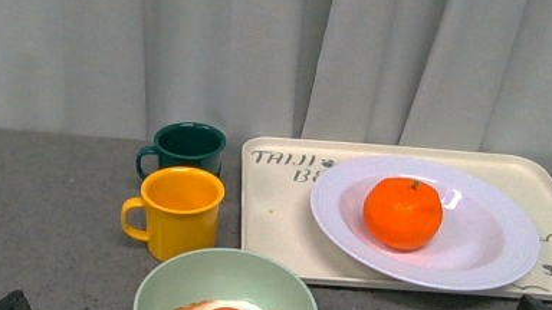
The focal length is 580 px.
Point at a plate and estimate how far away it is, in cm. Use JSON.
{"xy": [483, 249], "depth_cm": 58.2}
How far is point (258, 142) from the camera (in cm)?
73.5
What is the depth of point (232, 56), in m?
0.68
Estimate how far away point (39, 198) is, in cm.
62.8
